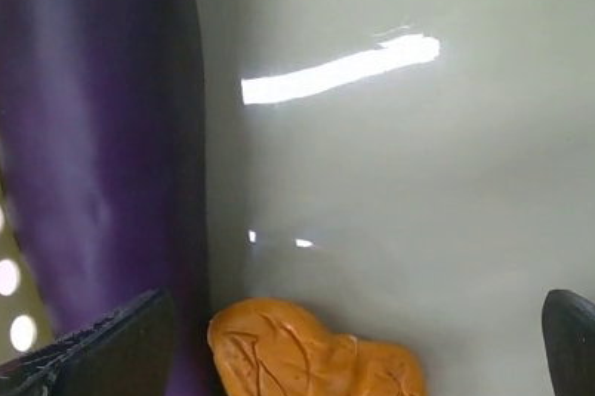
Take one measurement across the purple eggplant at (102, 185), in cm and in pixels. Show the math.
Real span ≈ 4.3 cm
Edge pixels: (6, 196), (205, 175)
Span in pixels = √((205 - 6)² + (196 - 175)²) = 200 px
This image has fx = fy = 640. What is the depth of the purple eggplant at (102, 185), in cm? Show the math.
Distance from the camera = focal length × real span / span in pixels = 640 × 4.3 / 200 = 13.8 cm
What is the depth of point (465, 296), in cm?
18.2
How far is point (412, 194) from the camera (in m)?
0.18
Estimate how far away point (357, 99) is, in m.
0.17
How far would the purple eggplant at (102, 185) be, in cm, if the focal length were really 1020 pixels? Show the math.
Distance from the camera = focal length × real span / span in pixels = 1020 × 4.3 / 200 = 21.9 cm
